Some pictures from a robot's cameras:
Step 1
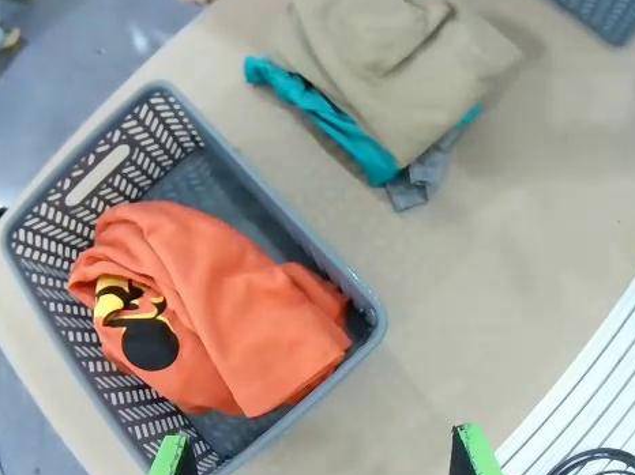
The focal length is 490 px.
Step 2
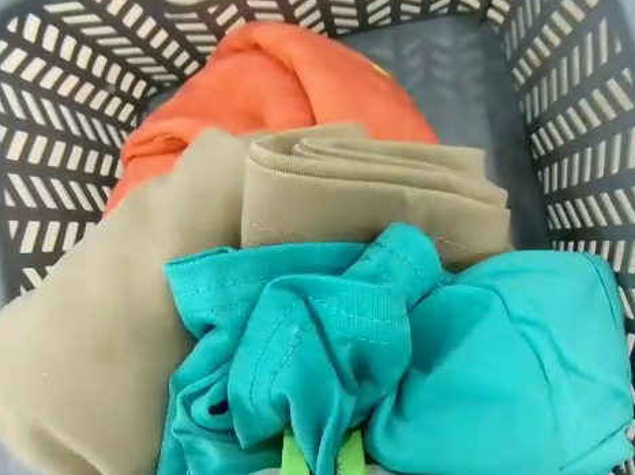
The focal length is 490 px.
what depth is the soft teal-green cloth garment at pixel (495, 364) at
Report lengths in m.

0.115

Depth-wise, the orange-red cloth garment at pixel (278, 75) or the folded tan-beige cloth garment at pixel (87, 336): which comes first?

folded tan-beige cloth garment

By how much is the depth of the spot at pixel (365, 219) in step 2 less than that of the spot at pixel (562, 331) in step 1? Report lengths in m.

0.309

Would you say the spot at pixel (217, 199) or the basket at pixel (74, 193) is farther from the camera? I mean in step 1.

spot at pixel (217, 199)

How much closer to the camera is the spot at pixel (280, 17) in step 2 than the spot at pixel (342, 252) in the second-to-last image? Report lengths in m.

0.276

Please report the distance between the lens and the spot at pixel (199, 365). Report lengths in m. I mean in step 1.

0.392

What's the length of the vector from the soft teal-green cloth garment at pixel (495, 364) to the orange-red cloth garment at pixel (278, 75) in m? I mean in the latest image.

0.131

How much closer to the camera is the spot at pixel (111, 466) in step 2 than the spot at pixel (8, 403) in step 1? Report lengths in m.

1.288

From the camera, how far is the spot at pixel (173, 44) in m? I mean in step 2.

0.215

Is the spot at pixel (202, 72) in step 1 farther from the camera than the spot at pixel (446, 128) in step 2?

yes

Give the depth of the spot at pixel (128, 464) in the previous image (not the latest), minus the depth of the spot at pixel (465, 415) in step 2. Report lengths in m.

0.350

